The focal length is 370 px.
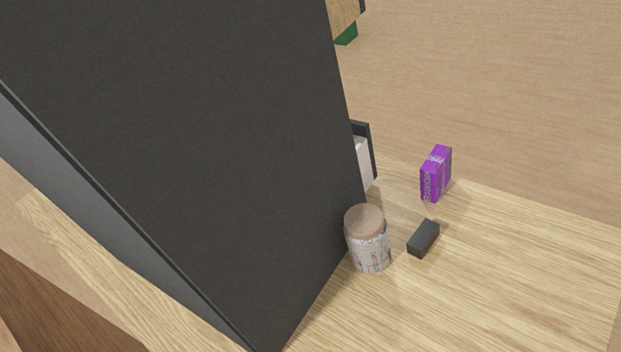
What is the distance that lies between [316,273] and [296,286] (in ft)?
0.157

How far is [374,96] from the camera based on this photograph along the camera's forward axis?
7.488 ft

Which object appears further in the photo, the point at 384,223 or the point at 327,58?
the point at 384,223

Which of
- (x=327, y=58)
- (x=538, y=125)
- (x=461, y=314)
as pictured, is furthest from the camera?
(x=538, y=125)

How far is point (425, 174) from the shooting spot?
0.630m

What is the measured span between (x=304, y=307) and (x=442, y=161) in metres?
0.336

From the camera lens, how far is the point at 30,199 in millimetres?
1004

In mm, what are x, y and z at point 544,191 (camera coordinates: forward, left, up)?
(1496, -982, -66)

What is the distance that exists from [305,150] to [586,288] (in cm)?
44.3

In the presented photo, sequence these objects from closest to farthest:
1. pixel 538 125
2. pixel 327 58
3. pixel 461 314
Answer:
pixel 327 58
pixel 461 314
pixel 538 125

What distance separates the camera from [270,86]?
0.386m

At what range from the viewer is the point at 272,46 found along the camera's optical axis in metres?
0.373

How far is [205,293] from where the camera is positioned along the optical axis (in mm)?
389

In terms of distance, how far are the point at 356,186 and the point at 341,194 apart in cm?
4.6

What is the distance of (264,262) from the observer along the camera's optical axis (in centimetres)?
45.8

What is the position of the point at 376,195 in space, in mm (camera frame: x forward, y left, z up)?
(720, -131, -38)

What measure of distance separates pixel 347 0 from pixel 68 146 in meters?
0.391

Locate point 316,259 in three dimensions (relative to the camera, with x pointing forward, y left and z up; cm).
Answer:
(56.2, -1.0, -12.8)

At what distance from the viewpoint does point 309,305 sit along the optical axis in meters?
0.584

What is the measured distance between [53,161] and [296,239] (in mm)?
289

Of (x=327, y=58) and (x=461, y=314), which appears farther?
(x=461, y=314)

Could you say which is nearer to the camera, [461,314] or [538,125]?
[461,314]

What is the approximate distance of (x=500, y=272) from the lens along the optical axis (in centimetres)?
54.9
